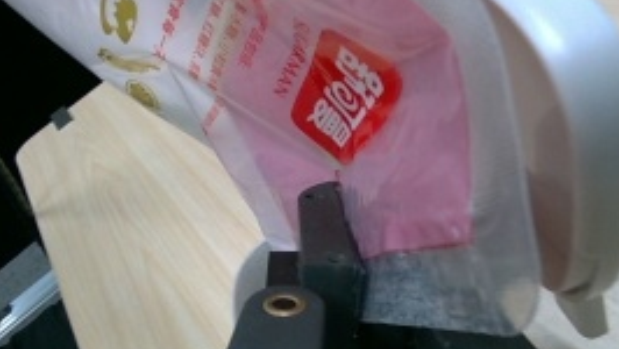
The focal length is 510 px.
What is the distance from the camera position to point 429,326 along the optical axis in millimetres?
73

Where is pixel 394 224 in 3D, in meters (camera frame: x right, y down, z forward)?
(0.013, 0.008, 0.079)

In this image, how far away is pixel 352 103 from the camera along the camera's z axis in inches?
3.62

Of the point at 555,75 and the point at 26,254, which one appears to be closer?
the point at 555,75

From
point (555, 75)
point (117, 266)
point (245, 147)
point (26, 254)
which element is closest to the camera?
point (555, 75)

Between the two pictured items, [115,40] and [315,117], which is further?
[115,40]

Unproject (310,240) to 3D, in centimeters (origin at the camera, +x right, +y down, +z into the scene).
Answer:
(0.0, 1.1, 8.5)

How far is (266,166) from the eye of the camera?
127 millimetres

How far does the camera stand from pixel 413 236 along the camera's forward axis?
7.5 centimetres

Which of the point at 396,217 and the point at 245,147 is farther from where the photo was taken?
the point at 245,147

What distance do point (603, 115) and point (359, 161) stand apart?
3.9 centimetres

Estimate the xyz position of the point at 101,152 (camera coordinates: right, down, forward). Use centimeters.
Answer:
(-20.1, -2.1, 48.4)

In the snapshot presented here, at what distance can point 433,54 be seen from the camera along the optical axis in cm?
7.1

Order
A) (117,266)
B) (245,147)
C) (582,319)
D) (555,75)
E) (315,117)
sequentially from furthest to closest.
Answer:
(117,266) > (582,319) > (245,147) > (315,117) > (555,75)

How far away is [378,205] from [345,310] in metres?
0.018

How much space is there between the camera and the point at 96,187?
1.458 ft

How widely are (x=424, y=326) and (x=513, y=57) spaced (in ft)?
0.131

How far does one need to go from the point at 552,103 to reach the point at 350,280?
4.1cm

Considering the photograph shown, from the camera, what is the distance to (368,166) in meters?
0.088

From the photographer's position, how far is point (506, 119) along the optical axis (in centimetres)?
6.4

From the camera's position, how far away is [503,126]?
64 mm

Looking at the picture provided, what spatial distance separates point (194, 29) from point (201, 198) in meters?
0.254

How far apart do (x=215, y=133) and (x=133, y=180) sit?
0.313 metres
